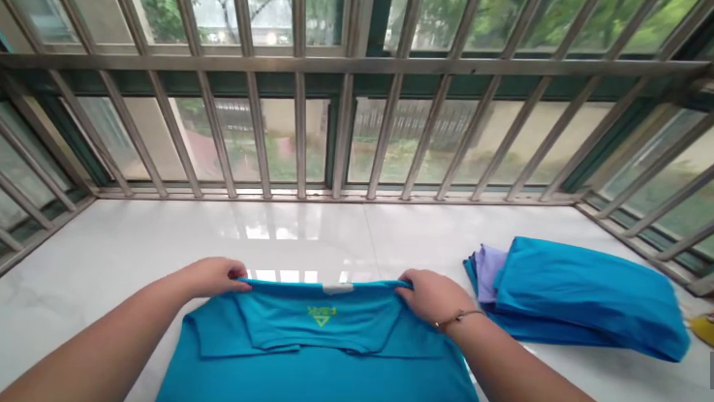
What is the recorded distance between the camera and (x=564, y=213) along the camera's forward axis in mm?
991

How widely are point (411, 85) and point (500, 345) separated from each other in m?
0.655

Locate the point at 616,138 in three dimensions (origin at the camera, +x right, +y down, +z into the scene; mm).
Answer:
(657, -201, 931)

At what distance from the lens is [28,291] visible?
48.0 centimetres

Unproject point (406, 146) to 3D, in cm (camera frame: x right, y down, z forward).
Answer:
(78.1, -116.3, 551.2)

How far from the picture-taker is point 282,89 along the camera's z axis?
0.724 metres

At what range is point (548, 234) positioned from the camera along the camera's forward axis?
962mm

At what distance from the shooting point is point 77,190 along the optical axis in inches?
30.93

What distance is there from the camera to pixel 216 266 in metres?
0.427

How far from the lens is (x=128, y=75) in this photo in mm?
661

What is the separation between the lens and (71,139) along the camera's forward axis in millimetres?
719

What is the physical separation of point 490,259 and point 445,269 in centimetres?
44.9

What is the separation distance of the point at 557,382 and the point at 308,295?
350 millimetres

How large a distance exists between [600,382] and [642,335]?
12.5 centimetres

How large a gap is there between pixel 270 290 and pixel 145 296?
215mm

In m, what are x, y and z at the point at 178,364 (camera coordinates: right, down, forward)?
(-0.271, 0.328, 0.380)

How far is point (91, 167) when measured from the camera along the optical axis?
0.784 meters
